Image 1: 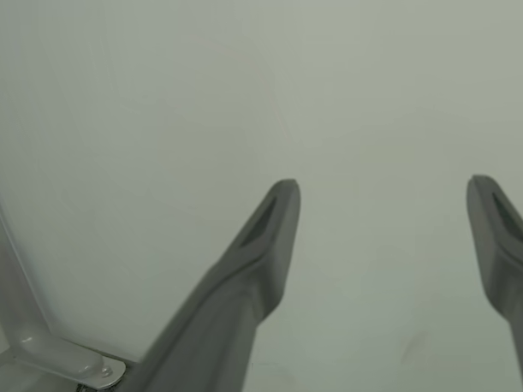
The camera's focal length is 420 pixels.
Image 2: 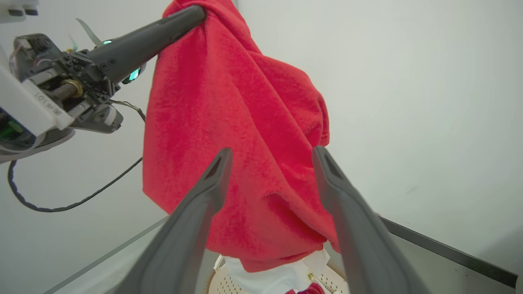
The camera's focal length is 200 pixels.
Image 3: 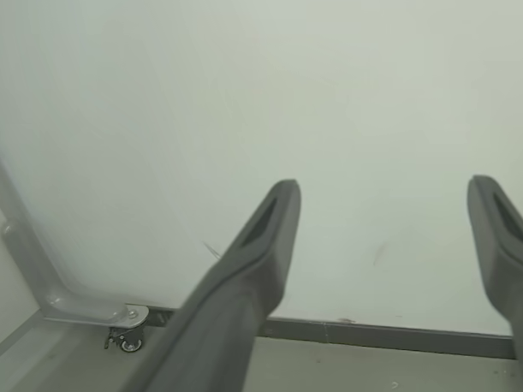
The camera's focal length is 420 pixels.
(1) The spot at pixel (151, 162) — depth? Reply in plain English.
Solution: The spot at pixel (151, 162) appears at a camera distance of 64.3 centimetres.
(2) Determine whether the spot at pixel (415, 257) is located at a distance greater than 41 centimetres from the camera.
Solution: yes
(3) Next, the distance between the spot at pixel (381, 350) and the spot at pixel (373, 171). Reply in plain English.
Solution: The segment joining the spot at pixel (381, 350) and the spot at pixel (373, 171) has a length of 32.4 centimetres.
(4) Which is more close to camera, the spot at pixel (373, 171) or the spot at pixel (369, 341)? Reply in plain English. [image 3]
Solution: Between the spot at pixel (373, 171) and the spot at pixel (369, 341), the one closer to the camera is the spot at pixel (373, 171).
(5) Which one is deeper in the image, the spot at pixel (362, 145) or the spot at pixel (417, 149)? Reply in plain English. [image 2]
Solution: Given the spot at pixel (417, 149) and the spot at pixel (362, 145), the farther one from the lens is the spot at pixel (362, 145).
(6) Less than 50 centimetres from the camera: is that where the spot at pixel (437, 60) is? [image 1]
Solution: yes
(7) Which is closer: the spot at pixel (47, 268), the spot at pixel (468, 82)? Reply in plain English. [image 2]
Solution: Between the spot at pixel (47, 268) and the spot at pixel (468, 82), the one more in the foreground is the spot at pixel (468, 82).
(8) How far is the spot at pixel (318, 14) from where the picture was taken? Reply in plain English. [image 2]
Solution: The spot at pixel (318, 14) sits 53.3 centimetres from the camera.
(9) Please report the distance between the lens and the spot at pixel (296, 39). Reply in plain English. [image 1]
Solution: The spot at pixel (296, 39) appears at a camera distance of 32.4 centimetres.
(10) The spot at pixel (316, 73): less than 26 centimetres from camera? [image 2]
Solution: no
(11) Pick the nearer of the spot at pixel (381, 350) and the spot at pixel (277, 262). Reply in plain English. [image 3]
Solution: Between the spot at pixel (381, 350) and the spot at pixel (277, 262), the one that comes first in depth is the spot at pixel (277, 262).
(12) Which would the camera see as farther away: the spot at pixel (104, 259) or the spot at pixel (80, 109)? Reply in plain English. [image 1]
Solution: Comparing the spot at pixel (104, 259) with the spot at pixel (80, 109), the object at greater depth is the spot at pixel (104, 259).
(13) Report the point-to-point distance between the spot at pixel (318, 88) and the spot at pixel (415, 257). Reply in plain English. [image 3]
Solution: The estimated distance from the spot at pixel (415, 257) to the spot at pixel (318, 88) is 26.0 centimetres.
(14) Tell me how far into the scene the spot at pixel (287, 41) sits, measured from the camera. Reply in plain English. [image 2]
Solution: The spot at pixel (287, 41) lies at roughly 63.0 centimetres from the camera.
